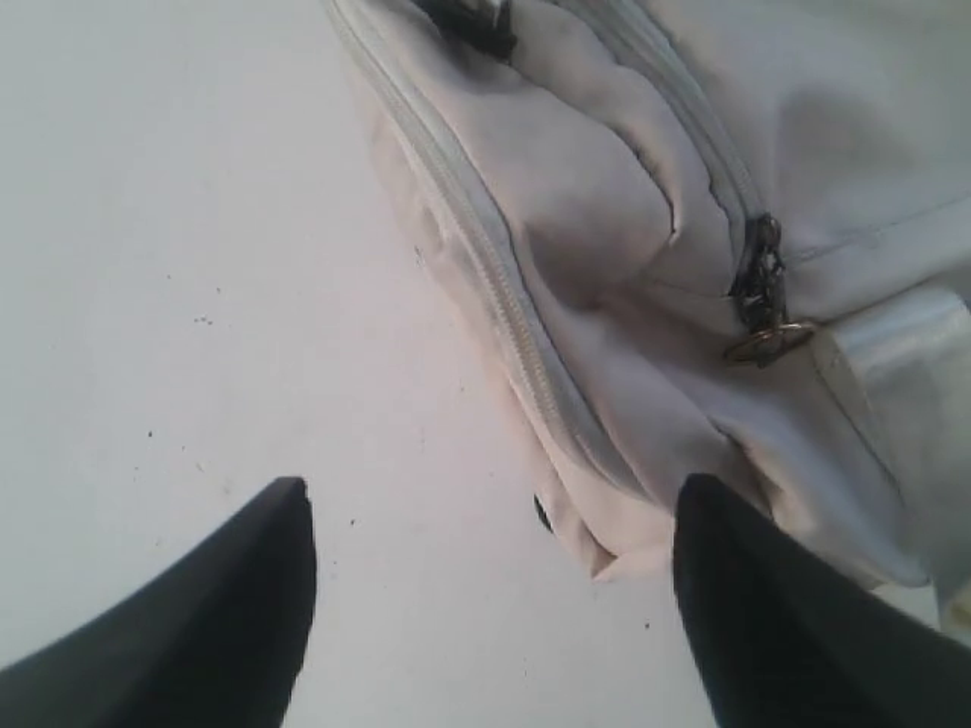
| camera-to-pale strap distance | 8.0 inches. |
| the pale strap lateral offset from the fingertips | Right 4.3 inches. |
